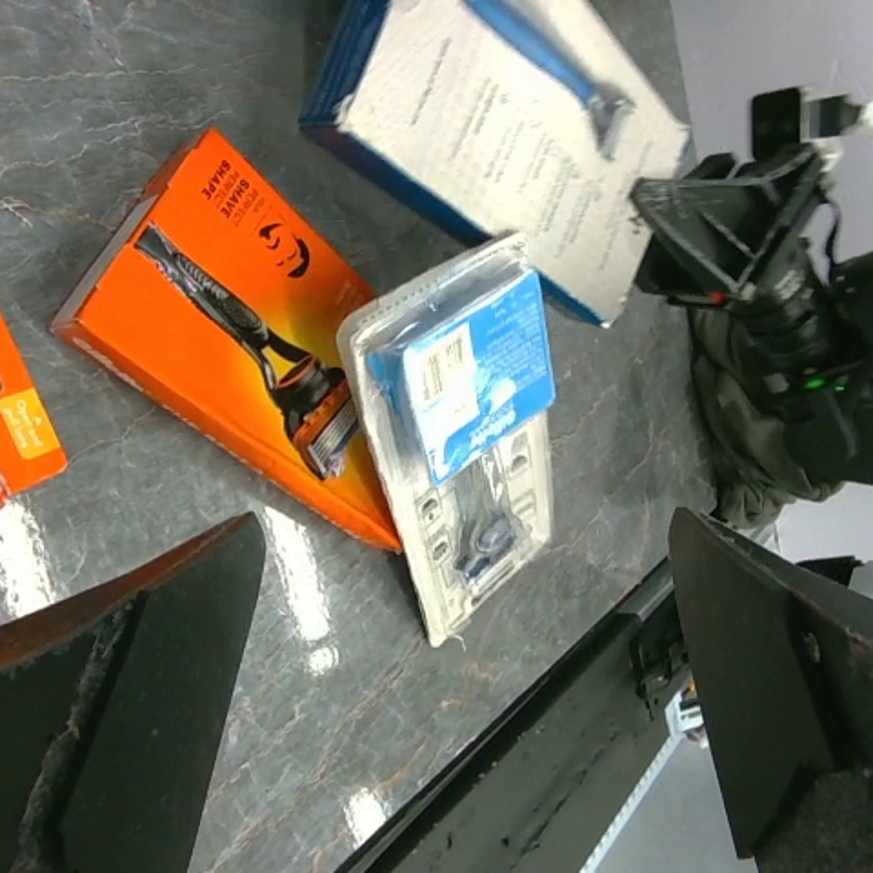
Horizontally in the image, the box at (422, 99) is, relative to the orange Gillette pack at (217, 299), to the right.
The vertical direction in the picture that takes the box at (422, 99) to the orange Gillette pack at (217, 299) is down.
